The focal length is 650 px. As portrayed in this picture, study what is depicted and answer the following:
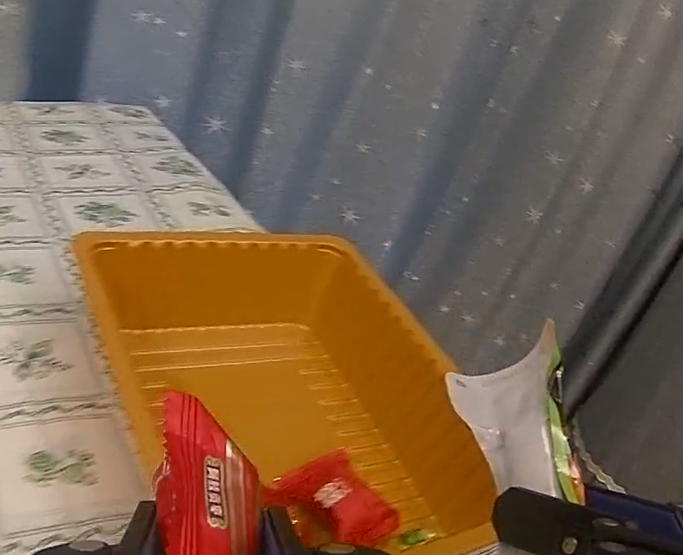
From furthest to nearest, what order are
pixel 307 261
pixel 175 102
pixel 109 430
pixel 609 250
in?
pixel 609 250 > pixel 175 102 > pixel 307 261 > pixel 109 430

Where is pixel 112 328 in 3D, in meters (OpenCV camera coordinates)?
(-0.118, 0.025, 0.321)

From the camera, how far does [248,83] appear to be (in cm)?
88.6

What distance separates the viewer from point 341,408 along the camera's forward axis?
1.415ft

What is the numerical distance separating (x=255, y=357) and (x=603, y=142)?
2.941ft

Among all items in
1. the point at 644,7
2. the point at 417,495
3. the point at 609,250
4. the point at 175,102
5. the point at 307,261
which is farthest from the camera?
the point at 609,250

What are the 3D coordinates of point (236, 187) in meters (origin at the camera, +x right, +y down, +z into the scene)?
(-0.154, -0.136, 0.959)

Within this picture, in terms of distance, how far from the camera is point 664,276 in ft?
3.728

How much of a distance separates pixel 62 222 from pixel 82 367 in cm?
17.1

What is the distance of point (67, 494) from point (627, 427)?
1.091 metres

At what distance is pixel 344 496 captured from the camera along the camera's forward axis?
13.05 inches

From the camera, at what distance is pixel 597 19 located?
98.4cm

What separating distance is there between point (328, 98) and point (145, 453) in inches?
28.57

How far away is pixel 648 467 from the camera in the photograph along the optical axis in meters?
1.086

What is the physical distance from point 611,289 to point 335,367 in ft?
2.990

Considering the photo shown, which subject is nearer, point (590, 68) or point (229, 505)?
point (229, 505)

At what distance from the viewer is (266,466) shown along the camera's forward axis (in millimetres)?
365

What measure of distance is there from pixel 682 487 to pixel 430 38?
892 mm

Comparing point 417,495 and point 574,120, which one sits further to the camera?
point 574,120

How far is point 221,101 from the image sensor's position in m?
0.888

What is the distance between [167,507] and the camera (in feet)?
0.389

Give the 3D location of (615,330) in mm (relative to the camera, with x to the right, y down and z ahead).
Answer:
(544, 88, 1196)
